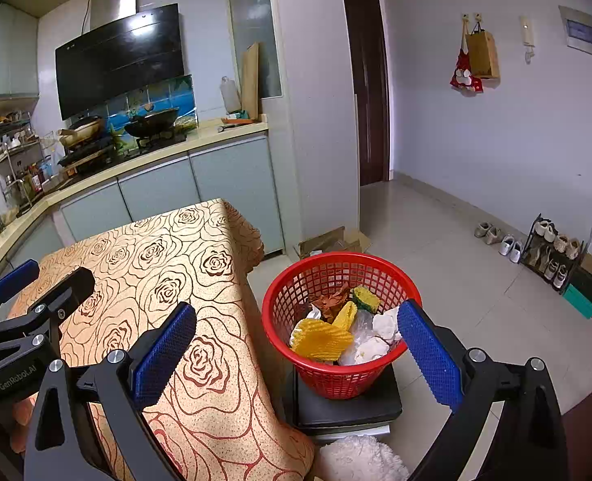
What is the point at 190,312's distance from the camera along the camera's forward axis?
0.343 ft

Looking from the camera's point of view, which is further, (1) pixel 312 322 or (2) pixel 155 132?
(2) pixel 155 132

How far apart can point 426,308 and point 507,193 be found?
111.2 cm

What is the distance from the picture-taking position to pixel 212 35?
45.25 inches

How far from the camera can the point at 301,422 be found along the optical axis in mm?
333

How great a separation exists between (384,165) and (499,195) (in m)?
1.197

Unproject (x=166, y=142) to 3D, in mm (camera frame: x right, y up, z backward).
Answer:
(-655, 490, -1078)

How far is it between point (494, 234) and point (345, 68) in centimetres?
144.8

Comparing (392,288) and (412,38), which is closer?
(392,288)

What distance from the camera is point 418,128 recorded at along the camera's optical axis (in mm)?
1850

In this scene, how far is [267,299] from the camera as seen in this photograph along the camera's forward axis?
12.94 inches

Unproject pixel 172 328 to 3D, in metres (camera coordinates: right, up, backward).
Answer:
(-0.049, -0.035, -0.088)

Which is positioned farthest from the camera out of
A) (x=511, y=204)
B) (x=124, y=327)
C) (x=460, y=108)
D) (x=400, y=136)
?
(x=400, y=136)

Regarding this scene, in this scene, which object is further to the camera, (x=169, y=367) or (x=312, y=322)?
(x=312, y=322)

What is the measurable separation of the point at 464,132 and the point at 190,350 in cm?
205.4

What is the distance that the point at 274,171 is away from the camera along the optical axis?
122.9 centimetres

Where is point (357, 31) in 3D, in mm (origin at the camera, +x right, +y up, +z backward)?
(518, 1753, -1517)

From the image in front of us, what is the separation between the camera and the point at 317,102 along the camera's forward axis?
877 mm

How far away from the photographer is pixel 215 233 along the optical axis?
19.07 inches

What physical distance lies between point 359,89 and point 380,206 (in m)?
1.024

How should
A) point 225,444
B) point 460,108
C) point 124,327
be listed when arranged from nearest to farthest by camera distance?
1. point 225,444
2. point 124,327
3. point 460,108

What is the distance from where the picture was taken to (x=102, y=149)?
955mm

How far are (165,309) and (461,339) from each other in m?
1.127
